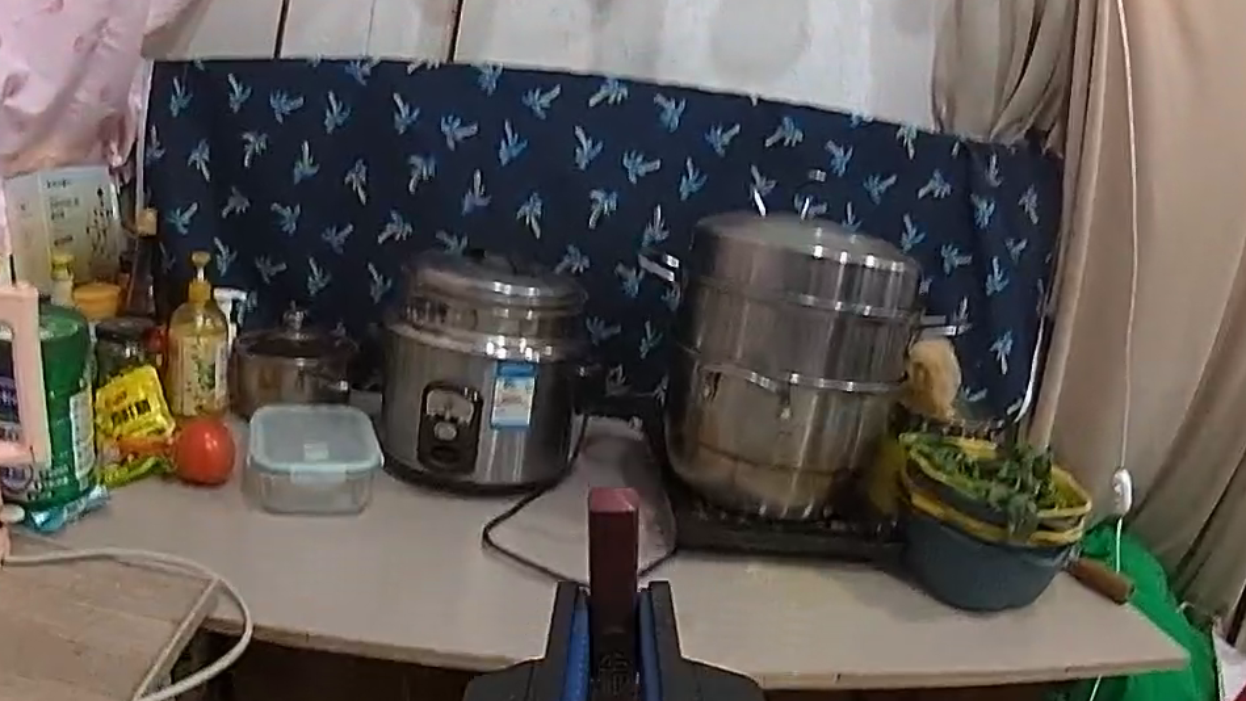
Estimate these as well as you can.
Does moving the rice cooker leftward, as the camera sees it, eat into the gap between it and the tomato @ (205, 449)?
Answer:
Yes
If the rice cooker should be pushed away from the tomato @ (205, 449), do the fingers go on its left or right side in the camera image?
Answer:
Left
